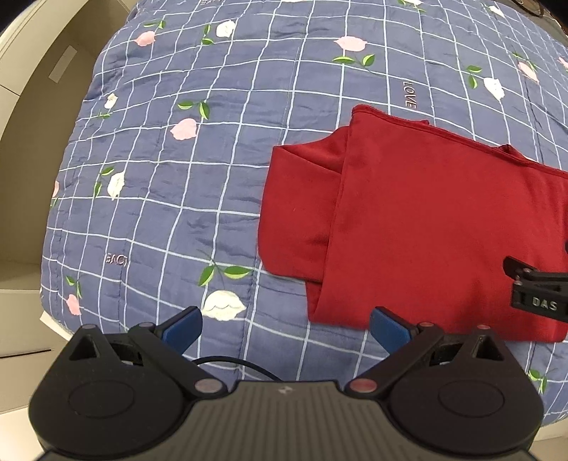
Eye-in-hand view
viewer distance to the spot at pixel (349,327) (mm) = 298
the spot at pixel (399,132)-the spot at pixel (165,311) closer to camera = spot at pixel (399,132)
the spot at pixel (289,76) depth from viewpoint (mm) = 354
spatial distance the spot at pixel (399,132) to the spot at pixel (165,311) (mm) = 394
line length the spot at pixel (394,240) to the spot at pixel (228,93) (mm) = 336
the spot at pixel (394,240) camera depth (mm) = 279
depth at the spot at pixel (265,356) (mm) = 312
the spot at pixel (228,93) distance from viewpoint (mm) = 369
